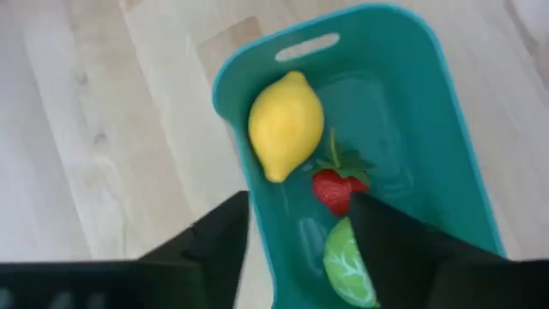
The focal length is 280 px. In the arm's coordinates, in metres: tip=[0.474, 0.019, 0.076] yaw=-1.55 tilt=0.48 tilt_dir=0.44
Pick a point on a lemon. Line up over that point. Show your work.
Lemon: pixel (286, 124)
Going straight down, the gripper lands at: (313, 197)
Gap right in the image ≈ -0.012 m
Gap up in the image ≈ 0.039 m
Image right, in the arm's axes = (cos(yaw), sin(yaw)) = (cos(-1.55), sin(-1.55)) = (0.021, -1.000)
Image up, in the arm's axes = (-sin(yaw), cos(yaw)) = (1.000, 0.021)
Move = gap right × image right + gap up × image up = -0.012 × (0.021, -1.000) + 0.039 × (1.000, 0.021) = (0.039, 0.013) m
Target = tip + move = (0.474, 0.019) + (0.039, 0.013) = (0.513, 0.032) m
Distance to move = √(0.039² + 0.013²) = 0.041 m
Lined up already (within 0.02 m)? 0.041 ≥ 0.02, so no
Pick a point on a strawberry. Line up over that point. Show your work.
Strawberry: pixel (334, 186)
Going straight down, the gripper lands at: (313, 197)
Gap right in the image ≈ 0.012 m
Gap up in the image ≈ 0.007 m
Image right, in the arm's axes = (cos(yaw), sin(yaw)) = (cos(-1.55), sin(-1.55)) = (0.021, -1.000)
Image up, in the arm's axes = (-sin(yaw), cos(yaw)) = (1.000, 0.021)
Move = gap right × image right + gap up × image up = 0.012 × (0.021, -1.000) + 0.007 × (1.000, 0.021) = (0.007, -0.012) m
Target = tip + move = (0.474, 0.019) + (0.007, -0.012) = (0.481, 0.007) m
Distance to move = √(0.007² + (-0.012)²) = 0.014 m
Lined up already (within 0.02 m)? 0.014 < 0.02, so yes
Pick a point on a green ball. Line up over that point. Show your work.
Green ball: pixel (348, 266)
Going straight down, the gripper lands at: (313, 197)
Gap right in the image ≈ 0.018 m
Gap up in the image ≈ -0.031 m
Image right, in the arm's axes = (cos(yaw), sin(yaw)) = (cos(-1.55), sin(-1.55)) = (0.021, -1.000)
Image up, in the arm's axes = (-sin(yaw), cos(yaw)) = (1.000, 0.021)
Move = gap right × image right + gap up × image up = 0.018 × (0.021, -1.000) + (-0.031) × (1.000, 0.021) = (-0.031, -0.019) m
Target = tip + move = (0.474, 0.019) + (-0.031, -0.019) = (0.443, 0.000) m
Distance to move = √((-0.031)² + (-0.019)²) = 0.036 m
Lined up already (within 0.02 m)? 0.036 ≥ 0.02, so no
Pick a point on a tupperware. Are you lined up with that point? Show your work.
Tupperware: pixel (228, 77)
Going straight down, the gripper lands at: (313, 197)
Gap right in the image ≈ -0.038 m
Gap up in the image ≈ 0.061 m
Image right, in the arm's axes = (cos(yaw), sin(yaw)) = (cos(-1.55), sin(-1.55)) = (0.021, -1.000)
Image up, in the arm's axes = (-sin(yaw), cos(yaw)) = (1.000, 0.021)
Move = gap right × image right + gap up × image up = -0.038 × (0.021, -1.000) + 0.061 × (1.000, 0.021) = (0.060, 0.039) m
Target = tip + move = (0.474, 0.019) + (0.060, 0.039) = (0.534, 0.058) m
Distance to move = √(0.060² + 0.039²) = 0.072 m
Lined up (within 0.02 m)? 0.072 ≥ 0.02, so no
